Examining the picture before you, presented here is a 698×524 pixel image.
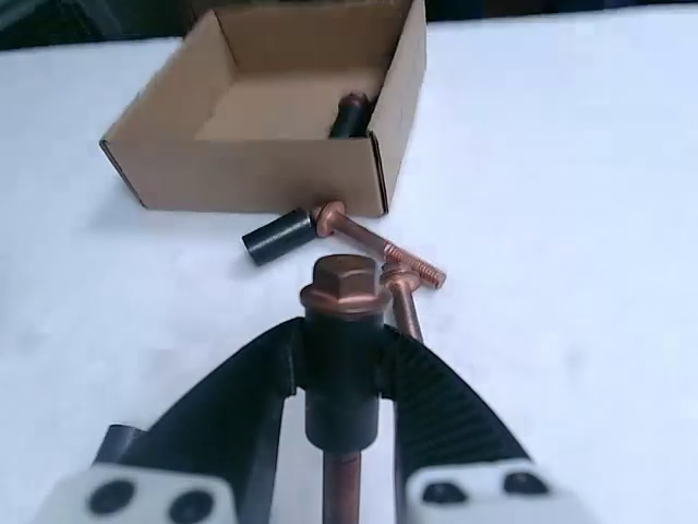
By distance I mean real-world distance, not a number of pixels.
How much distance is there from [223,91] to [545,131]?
23.2cm

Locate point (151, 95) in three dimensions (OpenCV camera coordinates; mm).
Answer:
(-125, -100, 297)

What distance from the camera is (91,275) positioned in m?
0.273

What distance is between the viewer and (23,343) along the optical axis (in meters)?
0.249

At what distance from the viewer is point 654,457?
0.164 m

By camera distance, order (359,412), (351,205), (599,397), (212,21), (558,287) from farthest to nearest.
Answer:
(212,21)
(351,205)
(558,287)
(599,397)
(359,412)

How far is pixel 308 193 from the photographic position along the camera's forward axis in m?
0.258

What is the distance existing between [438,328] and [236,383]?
12.2 cm

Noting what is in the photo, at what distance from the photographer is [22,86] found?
47.1cm

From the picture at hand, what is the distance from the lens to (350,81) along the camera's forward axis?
0.362 metres

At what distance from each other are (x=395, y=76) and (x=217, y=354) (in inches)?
6.42

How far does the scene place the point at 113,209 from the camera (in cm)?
31.1

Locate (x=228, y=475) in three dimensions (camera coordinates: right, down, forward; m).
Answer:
(-0.021, 0.035, 0.081)

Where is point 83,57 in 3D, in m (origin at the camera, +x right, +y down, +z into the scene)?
(-0.277, -0.206, 0.494)

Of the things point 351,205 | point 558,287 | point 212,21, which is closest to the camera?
point 558,287

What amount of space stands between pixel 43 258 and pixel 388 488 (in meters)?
0.243

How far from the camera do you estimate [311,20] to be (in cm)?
34.4

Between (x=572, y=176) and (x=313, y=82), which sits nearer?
(x=572, y=176)

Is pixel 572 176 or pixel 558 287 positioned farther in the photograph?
pixel 572 176

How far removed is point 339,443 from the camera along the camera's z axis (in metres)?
0.131

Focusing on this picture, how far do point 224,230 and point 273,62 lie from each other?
16.5cm

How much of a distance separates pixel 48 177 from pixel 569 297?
0.348 m

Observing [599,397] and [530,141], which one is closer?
[599,397]
